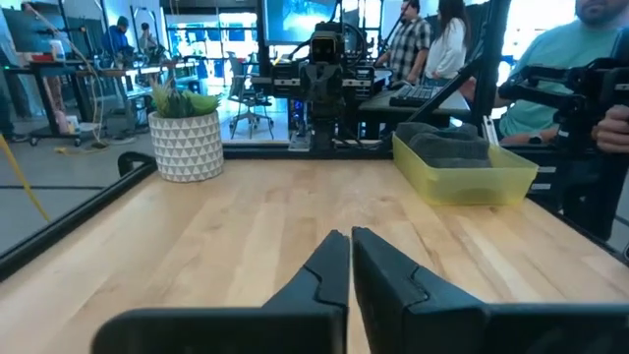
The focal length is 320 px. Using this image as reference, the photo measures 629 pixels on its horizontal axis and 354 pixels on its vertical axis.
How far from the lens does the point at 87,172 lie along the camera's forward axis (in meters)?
3.076

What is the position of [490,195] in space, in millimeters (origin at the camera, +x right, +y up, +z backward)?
(288, -25, -524)

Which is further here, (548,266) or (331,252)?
(548,266)

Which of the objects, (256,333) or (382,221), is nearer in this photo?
(256,333)

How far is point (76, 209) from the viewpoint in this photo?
469 millimetres

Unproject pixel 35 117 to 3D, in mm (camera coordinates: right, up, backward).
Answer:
(-3717, 826, -4155)

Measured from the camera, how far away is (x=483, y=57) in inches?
26.82

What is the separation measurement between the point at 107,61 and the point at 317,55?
4790mm

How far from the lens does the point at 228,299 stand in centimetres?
32.7

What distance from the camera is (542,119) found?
1443mm

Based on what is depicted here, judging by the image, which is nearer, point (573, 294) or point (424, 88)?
point (573, 294)

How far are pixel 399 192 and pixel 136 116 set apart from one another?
493.7 cm

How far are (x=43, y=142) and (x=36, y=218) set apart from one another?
2.467 metres

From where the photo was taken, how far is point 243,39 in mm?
4504

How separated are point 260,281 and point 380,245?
293mm

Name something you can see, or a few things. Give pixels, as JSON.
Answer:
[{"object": "person", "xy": [560, 59]}]

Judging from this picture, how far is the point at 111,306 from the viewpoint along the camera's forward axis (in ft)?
1.038

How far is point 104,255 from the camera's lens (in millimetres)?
397
